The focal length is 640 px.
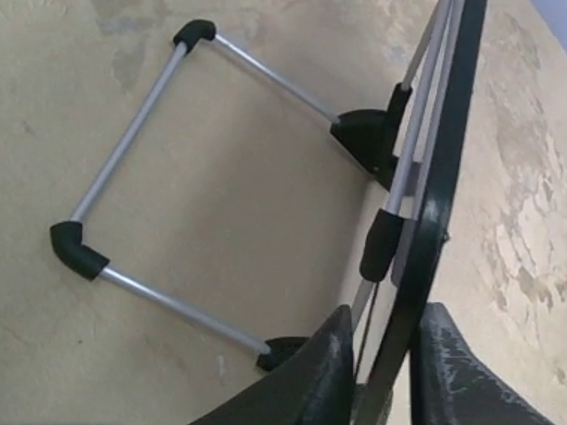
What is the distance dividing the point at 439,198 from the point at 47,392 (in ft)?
0.623

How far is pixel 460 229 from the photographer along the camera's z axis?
0.454m

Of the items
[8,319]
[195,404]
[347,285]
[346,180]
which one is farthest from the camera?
[346,180]

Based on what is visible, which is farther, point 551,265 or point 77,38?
point 551,265

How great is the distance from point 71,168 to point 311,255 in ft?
0.417

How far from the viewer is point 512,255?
0.484 m

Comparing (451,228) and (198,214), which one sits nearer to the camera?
(198,214)

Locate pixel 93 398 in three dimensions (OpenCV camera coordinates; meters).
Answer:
(-0.069, 0.070, 0.261)

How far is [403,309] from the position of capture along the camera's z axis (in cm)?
11.4

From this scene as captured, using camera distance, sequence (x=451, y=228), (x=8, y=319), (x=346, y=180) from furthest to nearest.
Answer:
(x=451, y=228), (x=346, y=180), (x=8, y=319)

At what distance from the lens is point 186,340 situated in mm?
292

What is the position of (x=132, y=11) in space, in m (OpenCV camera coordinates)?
(-0.074, -0.103, 0.350)

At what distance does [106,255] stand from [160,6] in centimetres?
14.8

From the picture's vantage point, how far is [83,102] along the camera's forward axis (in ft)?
1.019

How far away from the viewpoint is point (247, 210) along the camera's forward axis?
342mm

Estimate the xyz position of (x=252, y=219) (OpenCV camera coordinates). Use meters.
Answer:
(-0.014, 0.003, 0.342)

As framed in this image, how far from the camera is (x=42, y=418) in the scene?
24.8 cm

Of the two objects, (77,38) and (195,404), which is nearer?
(195,404)

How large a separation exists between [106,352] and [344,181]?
0.590 feet

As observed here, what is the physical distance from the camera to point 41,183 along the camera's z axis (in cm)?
28.4

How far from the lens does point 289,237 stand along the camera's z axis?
0.351 metres

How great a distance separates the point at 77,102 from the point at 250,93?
0.101m

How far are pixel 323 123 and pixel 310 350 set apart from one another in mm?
303
